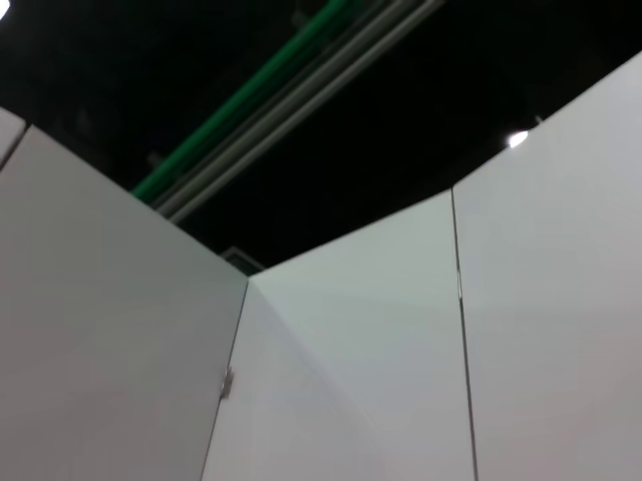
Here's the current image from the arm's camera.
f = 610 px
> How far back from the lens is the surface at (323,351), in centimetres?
80.9 cm
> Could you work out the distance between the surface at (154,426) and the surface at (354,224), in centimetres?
221.5 cm
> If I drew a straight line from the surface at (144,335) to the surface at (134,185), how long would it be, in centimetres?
217.4 cm
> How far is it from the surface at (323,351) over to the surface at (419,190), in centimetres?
199.1 cm
